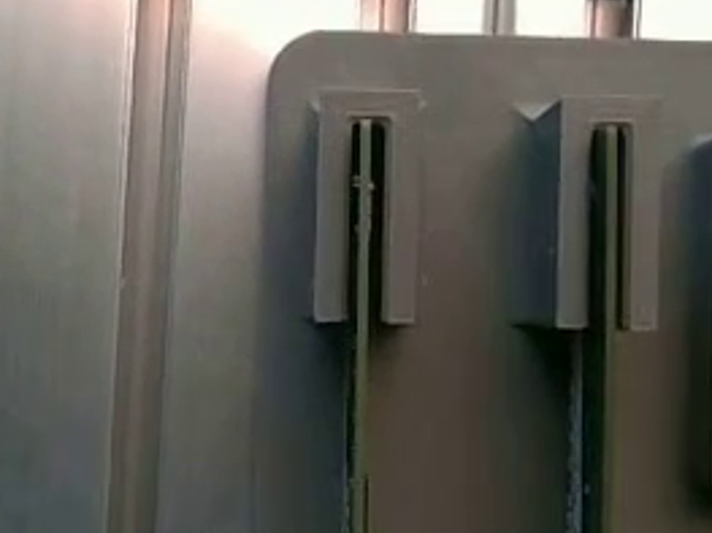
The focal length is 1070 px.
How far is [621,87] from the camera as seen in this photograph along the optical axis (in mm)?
187

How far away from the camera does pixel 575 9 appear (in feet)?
0.636

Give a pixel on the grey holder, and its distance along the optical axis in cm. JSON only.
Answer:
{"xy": [469, 512], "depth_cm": 18.2}

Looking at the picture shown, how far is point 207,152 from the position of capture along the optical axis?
188mm

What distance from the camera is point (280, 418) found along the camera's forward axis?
0.185 m

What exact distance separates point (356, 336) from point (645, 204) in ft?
0.158

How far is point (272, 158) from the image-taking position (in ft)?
0.613

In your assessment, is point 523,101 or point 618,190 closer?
point 618,190

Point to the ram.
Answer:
(361, 431)

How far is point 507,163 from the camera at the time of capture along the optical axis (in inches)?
7.31

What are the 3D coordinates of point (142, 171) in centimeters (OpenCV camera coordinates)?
(-3.9, -1.7, 19.1)

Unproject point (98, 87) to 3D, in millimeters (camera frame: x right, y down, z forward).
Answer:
(-46, -32, 190)

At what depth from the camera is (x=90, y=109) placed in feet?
0.621

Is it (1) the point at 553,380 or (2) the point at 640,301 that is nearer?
(2) the point at 640,301

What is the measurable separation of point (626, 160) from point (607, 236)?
1.4cm

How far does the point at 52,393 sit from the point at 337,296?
2.32 inches

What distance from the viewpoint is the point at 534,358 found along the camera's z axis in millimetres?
184

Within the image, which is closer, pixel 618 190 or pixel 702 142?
pixel 618 190

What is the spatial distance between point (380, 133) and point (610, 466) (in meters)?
0.061
